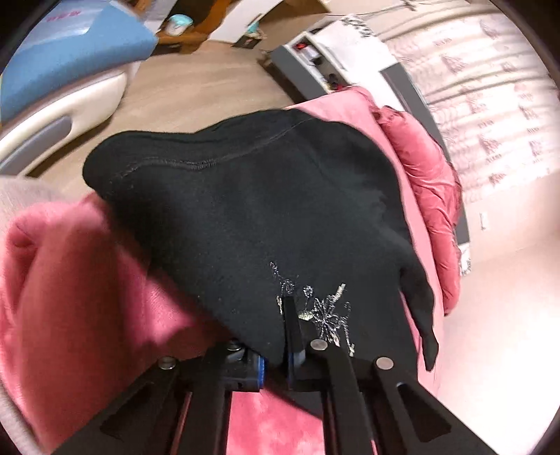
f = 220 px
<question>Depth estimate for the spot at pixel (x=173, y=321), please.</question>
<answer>Roughly 10 cm from the viewpoint.</answer>
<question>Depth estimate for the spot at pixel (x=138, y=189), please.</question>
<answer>Roughly 9 cm from the viewpoint.</answer>
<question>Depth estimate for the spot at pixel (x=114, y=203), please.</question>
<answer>Roughly 9 cm from the viewpoint.</answer>
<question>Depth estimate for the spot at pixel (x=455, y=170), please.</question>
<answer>Roughly 135 cm from the viewpoint.</answer>
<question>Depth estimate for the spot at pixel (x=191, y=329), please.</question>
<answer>Roughly 11 cm from the viewpoint.</answer>
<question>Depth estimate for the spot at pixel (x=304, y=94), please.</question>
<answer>Roughly 124 cm from the viewpoint.</answer>
